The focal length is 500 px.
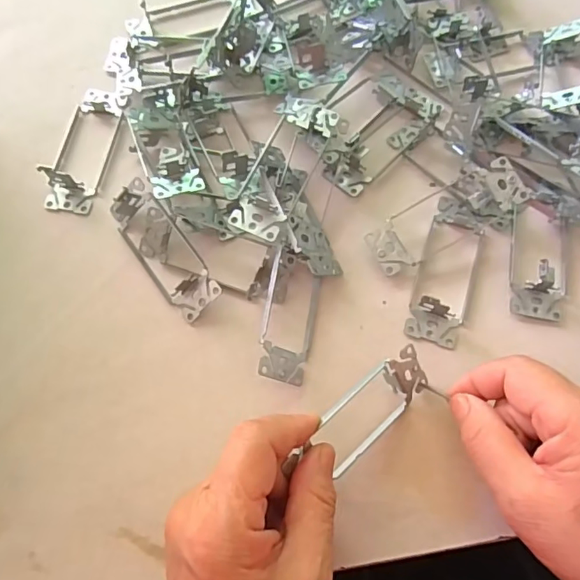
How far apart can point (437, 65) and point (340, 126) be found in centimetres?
9.7

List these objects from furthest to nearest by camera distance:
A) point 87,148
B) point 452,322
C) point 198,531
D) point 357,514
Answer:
point 87,148 > point 452,322 > point 357,514 > point 198,531

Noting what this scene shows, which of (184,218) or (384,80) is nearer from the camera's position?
(184,218)

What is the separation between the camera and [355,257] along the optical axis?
0.342 m

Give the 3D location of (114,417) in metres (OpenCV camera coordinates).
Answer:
(-0.107, 0.078, 0.308)

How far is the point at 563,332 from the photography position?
1.053 ft

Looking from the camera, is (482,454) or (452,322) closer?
(482,454)

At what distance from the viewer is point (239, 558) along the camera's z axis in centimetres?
21.2

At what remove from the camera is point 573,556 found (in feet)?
0.714

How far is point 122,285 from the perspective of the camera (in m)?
0.340

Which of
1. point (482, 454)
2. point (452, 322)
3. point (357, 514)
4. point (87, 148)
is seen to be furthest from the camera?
point (87, 148)

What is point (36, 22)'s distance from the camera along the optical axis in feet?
1.355

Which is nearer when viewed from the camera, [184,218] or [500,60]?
[184,218]

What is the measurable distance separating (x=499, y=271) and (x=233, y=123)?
21.8cm

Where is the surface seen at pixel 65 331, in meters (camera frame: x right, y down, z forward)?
(-0.146, 0.027, 0.329)

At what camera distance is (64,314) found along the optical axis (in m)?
0.333

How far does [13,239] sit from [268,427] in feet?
0.768

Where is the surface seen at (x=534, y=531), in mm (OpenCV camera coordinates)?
(110, 109, 227)

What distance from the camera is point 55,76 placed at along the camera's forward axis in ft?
1.299

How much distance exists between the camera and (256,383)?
1.036 feet

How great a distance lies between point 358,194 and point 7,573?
12.38 inches

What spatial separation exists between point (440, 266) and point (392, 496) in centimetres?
14.9

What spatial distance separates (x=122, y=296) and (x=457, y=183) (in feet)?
0.802
